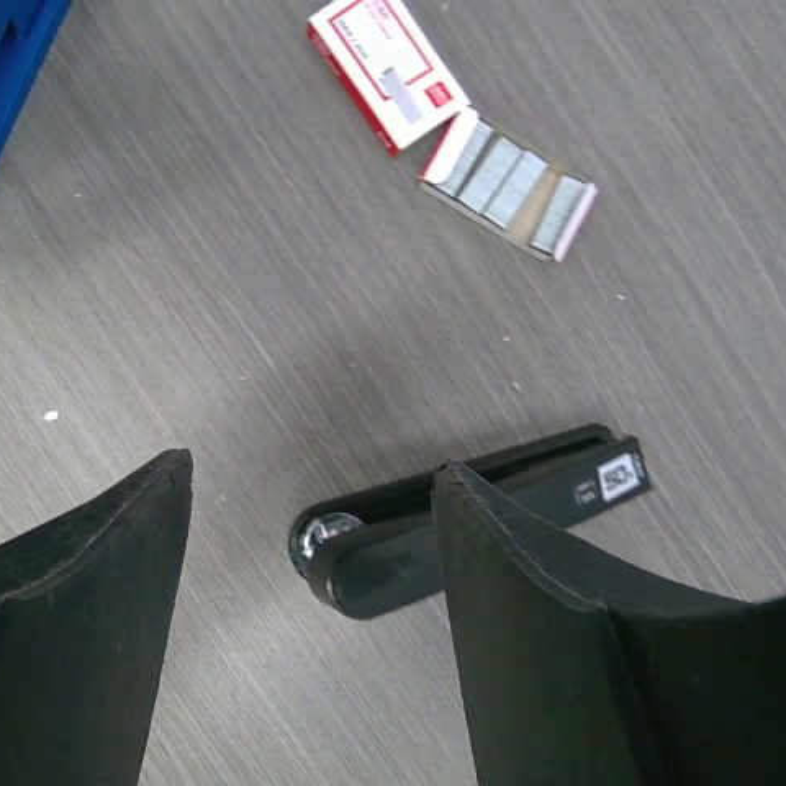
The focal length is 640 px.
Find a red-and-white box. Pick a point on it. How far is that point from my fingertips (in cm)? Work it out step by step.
Where the fingertips would meet: at (309, 469), depth ≈ 14.9 cm
Red-and-white box: at (372, 41), depth ≈ 27.3 cm
Forward = object depth - fingertip depth = 27.3 - 14.9 = 12.4 cm
Right of the fingertips ≈ 2.4 cm
Down from the fingertips ≈ -16.8 cm
Distance = √(forward² + right² + down²) = √(12.4² + 2.4² + (-16.8)²) = 21.0 cm
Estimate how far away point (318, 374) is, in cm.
28.4
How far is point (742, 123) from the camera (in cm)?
29.8
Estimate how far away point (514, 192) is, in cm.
28.3
